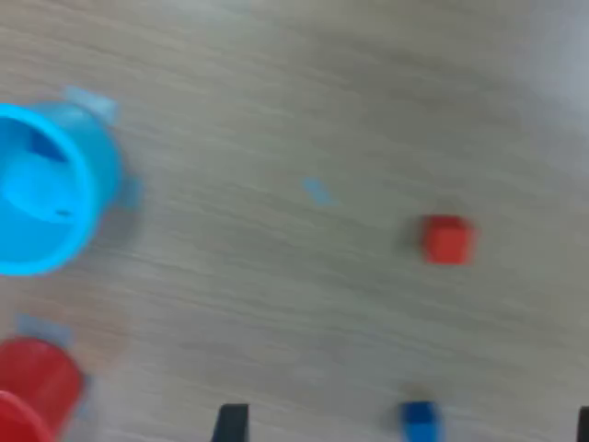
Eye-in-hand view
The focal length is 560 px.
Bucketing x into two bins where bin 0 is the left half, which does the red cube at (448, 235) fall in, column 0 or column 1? column 1
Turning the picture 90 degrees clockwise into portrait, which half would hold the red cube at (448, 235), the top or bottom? bottom
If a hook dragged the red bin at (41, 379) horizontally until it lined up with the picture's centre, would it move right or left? right
